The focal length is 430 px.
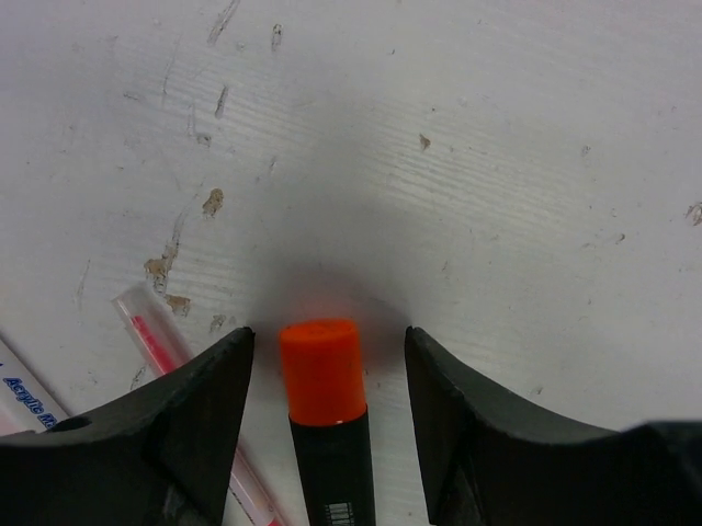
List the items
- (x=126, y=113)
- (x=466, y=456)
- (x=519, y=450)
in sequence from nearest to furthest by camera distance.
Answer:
(x=519, y=450) < (x=466, y=456) < (x=126, y=113)

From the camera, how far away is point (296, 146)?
134 mm

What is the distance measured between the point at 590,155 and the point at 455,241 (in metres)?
0.052

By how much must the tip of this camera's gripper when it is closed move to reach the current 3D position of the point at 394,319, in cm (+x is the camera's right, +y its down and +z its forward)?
(2.1, -0.6, 0.2)

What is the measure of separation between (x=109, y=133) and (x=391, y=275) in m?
0.100

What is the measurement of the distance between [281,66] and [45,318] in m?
0.116

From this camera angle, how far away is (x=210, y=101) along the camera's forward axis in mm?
130

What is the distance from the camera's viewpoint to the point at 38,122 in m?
0.130

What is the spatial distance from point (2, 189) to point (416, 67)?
0.445ft

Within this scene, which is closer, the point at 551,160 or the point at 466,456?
the point at 466,456

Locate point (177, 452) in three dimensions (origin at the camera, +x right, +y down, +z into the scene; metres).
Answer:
(-0.034, 0.035, 0.080)

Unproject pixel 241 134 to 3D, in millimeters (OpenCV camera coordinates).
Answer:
(-36, -41, 133)

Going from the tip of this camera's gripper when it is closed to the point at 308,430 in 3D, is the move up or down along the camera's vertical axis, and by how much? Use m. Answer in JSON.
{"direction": "down", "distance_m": 0.030}

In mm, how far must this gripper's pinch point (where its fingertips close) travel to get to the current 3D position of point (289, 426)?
42

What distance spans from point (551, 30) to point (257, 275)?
12.0cm

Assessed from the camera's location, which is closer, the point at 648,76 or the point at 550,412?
the point at 550,412

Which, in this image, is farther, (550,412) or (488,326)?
(488,326)

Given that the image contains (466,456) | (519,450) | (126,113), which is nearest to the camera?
(519,450)

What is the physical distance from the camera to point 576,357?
0.156 meters

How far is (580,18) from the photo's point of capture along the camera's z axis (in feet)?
0.419

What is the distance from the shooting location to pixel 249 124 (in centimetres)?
13.2

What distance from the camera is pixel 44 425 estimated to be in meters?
0.147

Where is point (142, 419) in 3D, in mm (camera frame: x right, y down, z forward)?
(-38, 27, 74)

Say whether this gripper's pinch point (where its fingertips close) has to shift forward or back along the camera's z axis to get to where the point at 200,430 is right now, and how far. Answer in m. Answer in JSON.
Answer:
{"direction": "back", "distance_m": 0.056}

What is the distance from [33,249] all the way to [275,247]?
80mm

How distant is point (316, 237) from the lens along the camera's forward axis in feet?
0.465

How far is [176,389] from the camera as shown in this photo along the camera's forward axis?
3.57 inches
